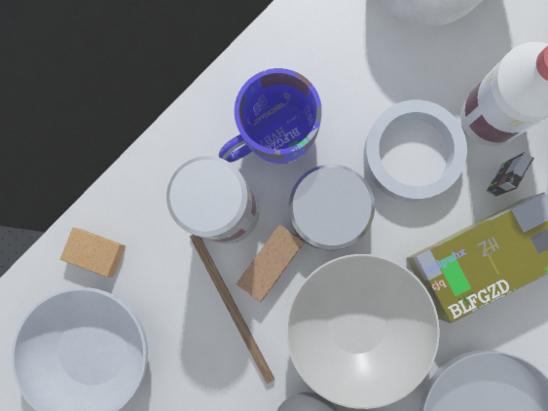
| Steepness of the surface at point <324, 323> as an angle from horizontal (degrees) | 27 |
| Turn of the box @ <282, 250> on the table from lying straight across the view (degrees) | 54 |
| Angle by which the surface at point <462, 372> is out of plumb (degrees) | 90 |
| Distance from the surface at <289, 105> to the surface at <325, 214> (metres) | 0.129 |
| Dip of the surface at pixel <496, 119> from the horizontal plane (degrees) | 90 |
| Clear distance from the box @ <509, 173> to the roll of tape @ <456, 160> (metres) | 0.036 |
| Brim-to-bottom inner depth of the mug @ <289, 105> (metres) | 0.068 |
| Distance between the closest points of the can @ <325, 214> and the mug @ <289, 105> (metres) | 0.017 |
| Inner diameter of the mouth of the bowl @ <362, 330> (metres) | 0.139 |
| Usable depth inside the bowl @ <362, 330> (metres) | 0.048 |
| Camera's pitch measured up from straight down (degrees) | 8 |
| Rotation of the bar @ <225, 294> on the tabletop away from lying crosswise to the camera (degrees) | 62 |
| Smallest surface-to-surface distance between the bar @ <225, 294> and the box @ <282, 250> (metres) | 0.012 |
